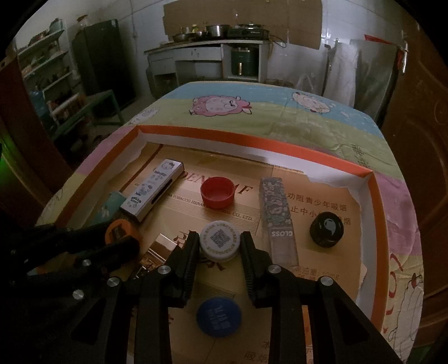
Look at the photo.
In camera terms, the target is the white cap @ (220, 238): what left/right, up/down and forward/back move should the red cap @ (217, 190) make to get there? Measure in mm. Positive means left and up and forward. Answer in JSON.
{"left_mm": -3, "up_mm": -34, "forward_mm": -37}
Is the red cap @ (217, 190) less than 10 millimetres wide from edge to edge? Answer in JSON.
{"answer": false}
